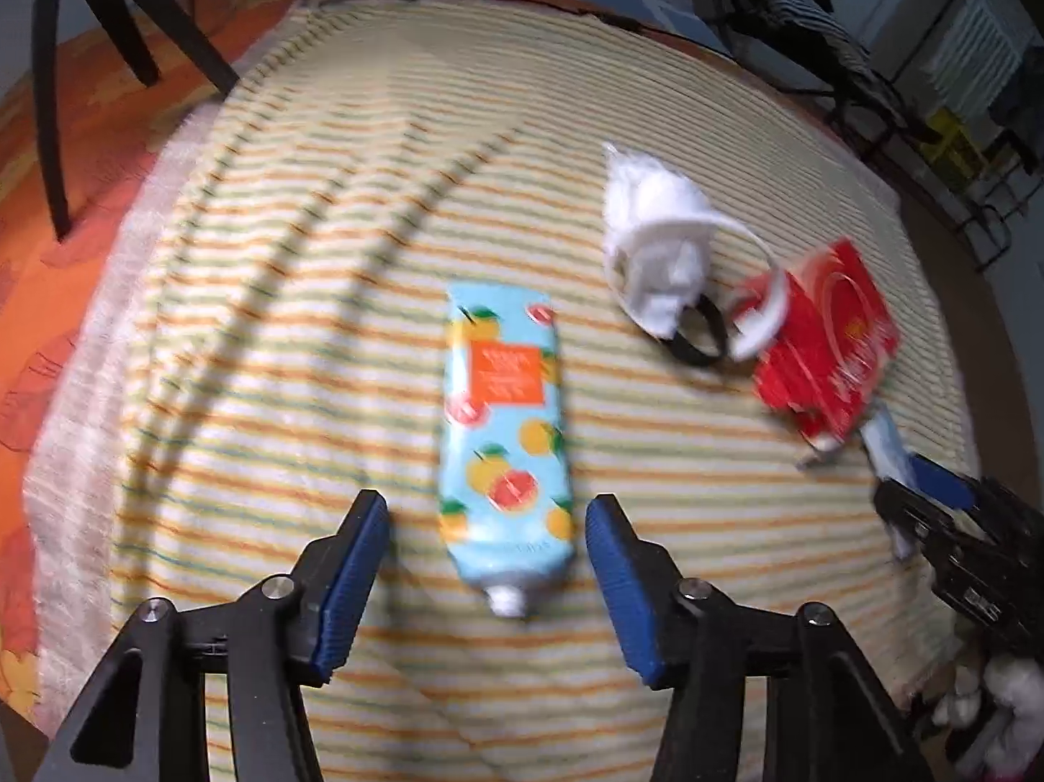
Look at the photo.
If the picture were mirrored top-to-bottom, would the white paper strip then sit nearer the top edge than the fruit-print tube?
no
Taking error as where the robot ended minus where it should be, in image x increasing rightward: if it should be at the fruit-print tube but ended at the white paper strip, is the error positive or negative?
positive
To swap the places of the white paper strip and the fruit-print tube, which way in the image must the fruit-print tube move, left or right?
right
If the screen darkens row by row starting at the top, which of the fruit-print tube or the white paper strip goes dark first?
the white paper strip
